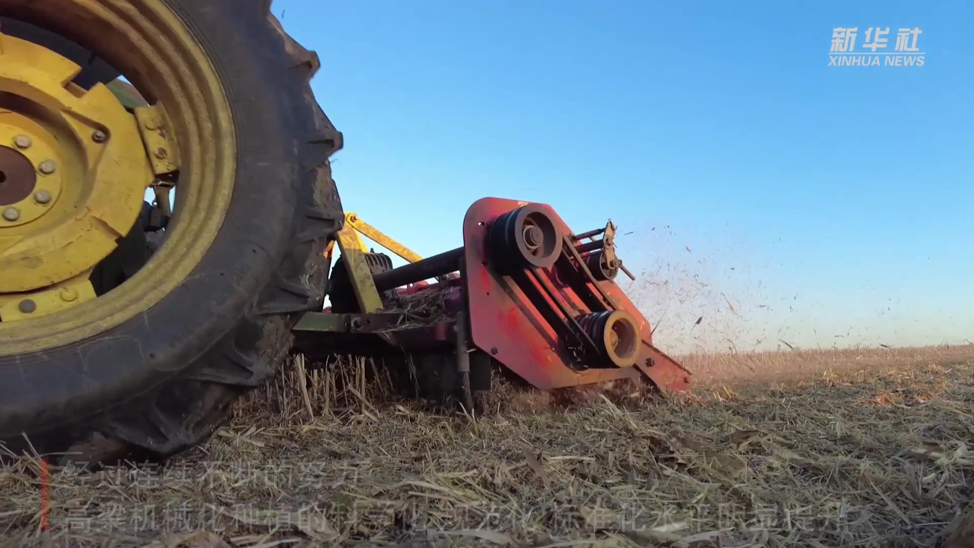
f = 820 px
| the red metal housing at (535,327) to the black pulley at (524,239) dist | 0.34 meters. |
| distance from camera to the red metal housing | 3.11 meters. |
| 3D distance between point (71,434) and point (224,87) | 0.96 meters. |
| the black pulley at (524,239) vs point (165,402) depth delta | 0.96 meters. |
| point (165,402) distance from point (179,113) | 0.77 meters. |
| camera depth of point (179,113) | 2.23 meters. |
